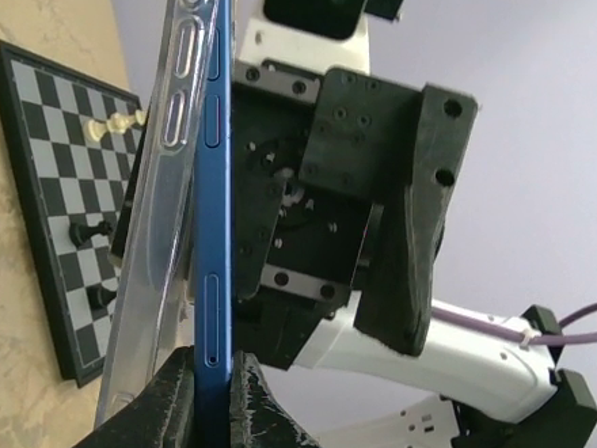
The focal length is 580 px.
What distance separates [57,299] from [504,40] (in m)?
0.65

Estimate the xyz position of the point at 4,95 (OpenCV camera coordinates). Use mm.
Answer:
(-261, -114, 503)

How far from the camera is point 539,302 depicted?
2.655 ft

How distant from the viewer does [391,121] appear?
245 millimetres

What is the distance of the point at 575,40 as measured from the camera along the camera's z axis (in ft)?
2.62

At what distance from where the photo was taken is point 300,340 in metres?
0.36

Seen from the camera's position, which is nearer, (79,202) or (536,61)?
(79,202)

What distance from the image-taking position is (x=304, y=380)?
846 mm

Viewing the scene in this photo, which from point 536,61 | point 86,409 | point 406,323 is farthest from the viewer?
point 536,61

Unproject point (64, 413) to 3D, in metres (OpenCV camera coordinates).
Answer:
(-0.213, 0.172, 0.503)

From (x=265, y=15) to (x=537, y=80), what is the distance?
0.64 m

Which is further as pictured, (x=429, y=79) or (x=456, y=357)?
(x=429, y=79)

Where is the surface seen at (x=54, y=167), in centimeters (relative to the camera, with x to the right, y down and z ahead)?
(-23.3, -5.4, 54.3)

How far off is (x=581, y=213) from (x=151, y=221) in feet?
2.56

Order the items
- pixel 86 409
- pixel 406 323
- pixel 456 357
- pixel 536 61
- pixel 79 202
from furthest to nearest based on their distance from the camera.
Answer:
1. pixel 536 61
2. pixel 79 202
3. pixel 86 409
4. pixel 456 357
5. pixel 406 323

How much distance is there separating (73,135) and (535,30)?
0.60m

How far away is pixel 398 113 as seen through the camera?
0.807 ft

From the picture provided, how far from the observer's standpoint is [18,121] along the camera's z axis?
0.50 meters

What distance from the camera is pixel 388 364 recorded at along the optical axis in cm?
39.4

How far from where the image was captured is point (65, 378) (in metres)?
0.51

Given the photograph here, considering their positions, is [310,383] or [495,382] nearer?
[495,382]

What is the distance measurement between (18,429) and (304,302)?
31.9 cm
